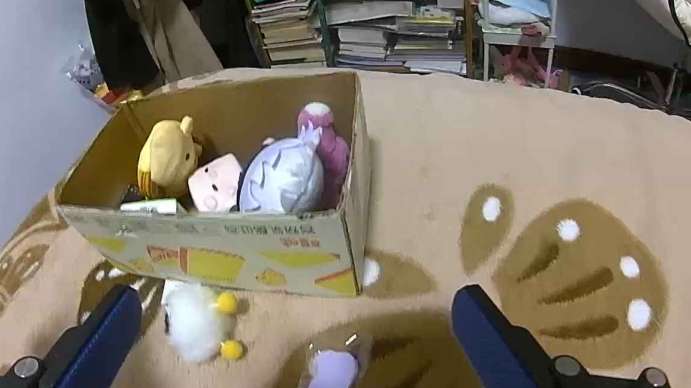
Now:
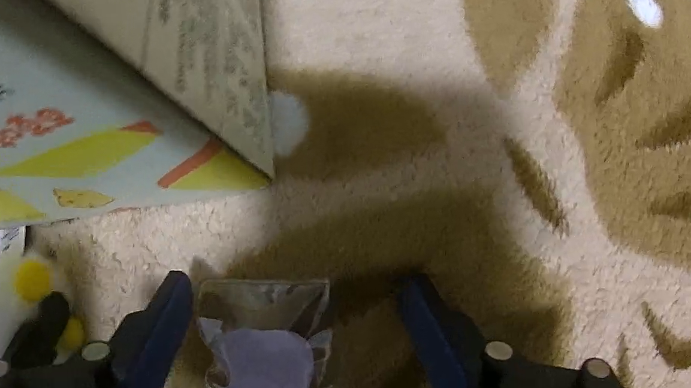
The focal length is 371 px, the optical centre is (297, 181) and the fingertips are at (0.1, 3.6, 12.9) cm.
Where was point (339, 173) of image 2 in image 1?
[386, 296]
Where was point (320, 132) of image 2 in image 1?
[383, 279]
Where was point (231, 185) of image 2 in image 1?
[341, 292]
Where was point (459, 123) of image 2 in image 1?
[444, 283]
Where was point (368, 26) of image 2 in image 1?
[413, 235]
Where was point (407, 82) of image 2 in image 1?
[425, 264]
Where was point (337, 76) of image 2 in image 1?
[395, 256]
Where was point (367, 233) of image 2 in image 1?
[394, 322]
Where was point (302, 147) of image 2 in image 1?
[373, 284]
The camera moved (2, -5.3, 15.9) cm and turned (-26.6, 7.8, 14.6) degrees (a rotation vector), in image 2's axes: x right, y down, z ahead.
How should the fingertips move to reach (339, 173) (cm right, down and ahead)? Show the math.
Match in image 1: (386, 296)
Lens distortion: too large to triangulate
Depth by eye ≈ 12.4 cm
Right of the camera = (x − centre x) × depth ÷ focal length = (339 − 297) × 12.4 ÷ 371 = 1.4 cm
Down from the camera = (y − centre y) × depth ÷ focal length = (173 − 181) × 12.4 ÷ 371 = -0.3 cm
Offset = (right, down, depth) − fingertips = (1.4, -0.3, 12.4) − (0.1, 3.6, 12.9) = (1.3, -3.9, -0.5) cm
Between the fingers? no
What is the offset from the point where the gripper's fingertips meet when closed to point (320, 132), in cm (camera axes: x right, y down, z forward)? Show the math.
Match in image 1: (383, 279)
Lens distortion: too large to triangulate
Depth by eye ≈ 13.0 cm
Right of the camera = (x − centre x) × depth ÷ focal length = (320 − 297) × 13.0 ÷ 371 = 0.8 cm
Down from the camera = (y − centre y) × depth ÷ focal length = (132 − 181) × 13.0 ÷ 371 = -1.7 cm
Offset = (right, down, depth) − fingertips = (0.8, -1.7, 13.0) − (0.1, 3.6, 12.9) = (0.7, -5.3, 0.1) cm
Between the fingers? no
